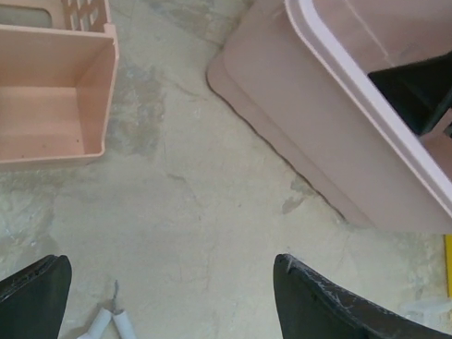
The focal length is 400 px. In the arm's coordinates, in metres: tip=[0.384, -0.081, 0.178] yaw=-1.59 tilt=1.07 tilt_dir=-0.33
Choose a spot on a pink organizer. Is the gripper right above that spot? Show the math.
Pink organizer: pixel (447, 181)
Where the gripper would land: (69, 261)
Error right in the picture ≈ 0.241 m
Error up in the picture ≈ 0.059 m
Picture right, in the arm's axes = (cos(yaw), sin(yaw)) = (cos(-1.59), sin(-1.59)) = (-0.019, -1.000)
Picture up, in the arm's axes = (-sin(yaw), cos(yaw)) = (1.000, -0.019)
Move = error right · picture right + error up · picture up = 0.241 · (-0.019, -1.000) + 0.059 · (1.000, -0.019) = (0.054, -0.242) m
Target = tip + move = (0.384, -0.081) + (0.054, -0.242) = (0.438, -0.323) m
Length of the move = √(0.054² + (-0.242)²) = 0.248 m
Lined up (within 0.02 m)? 0.248 ≥ 0.02, so no
